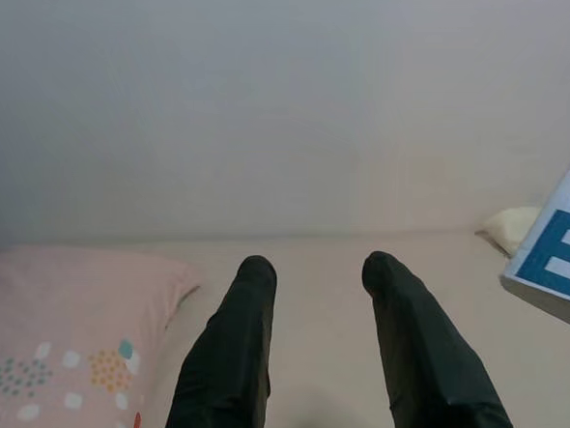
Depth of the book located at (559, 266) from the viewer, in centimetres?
17.4 centimetres

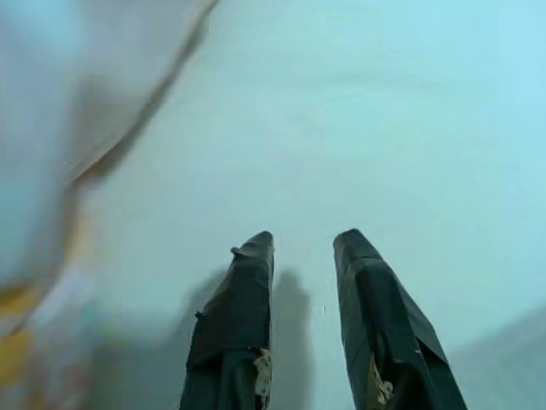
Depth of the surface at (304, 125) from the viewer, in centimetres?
20.6 centimetres

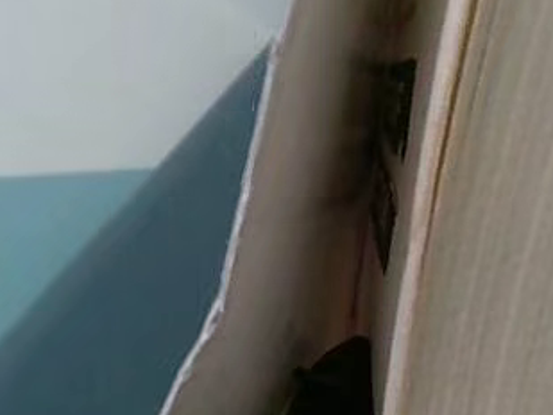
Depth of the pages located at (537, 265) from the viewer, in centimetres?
5.7 centimetres

